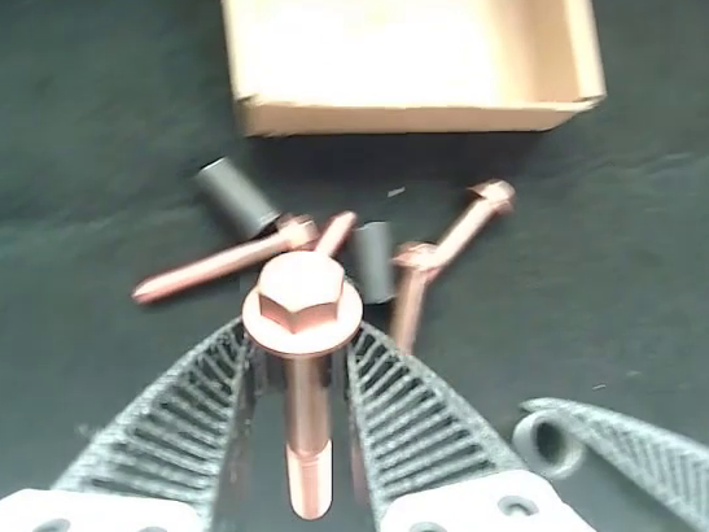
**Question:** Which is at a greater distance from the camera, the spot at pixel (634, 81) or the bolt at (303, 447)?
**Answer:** The spot at pixel (634, 81).

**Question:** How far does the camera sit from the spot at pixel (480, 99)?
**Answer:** About 27.8 cm.

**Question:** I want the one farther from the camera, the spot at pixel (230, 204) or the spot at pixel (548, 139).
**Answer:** The spot at pixel (548, 139).

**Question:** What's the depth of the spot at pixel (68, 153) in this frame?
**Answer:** About 25.0 cm.

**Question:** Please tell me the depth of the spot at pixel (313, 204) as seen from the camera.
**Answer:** About 26.8 cm.

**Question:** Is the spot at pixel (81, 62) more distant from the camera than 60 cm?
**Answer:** No.

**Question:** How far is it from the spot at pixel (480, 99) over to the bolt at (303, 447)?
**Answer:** About 19.6 cm.

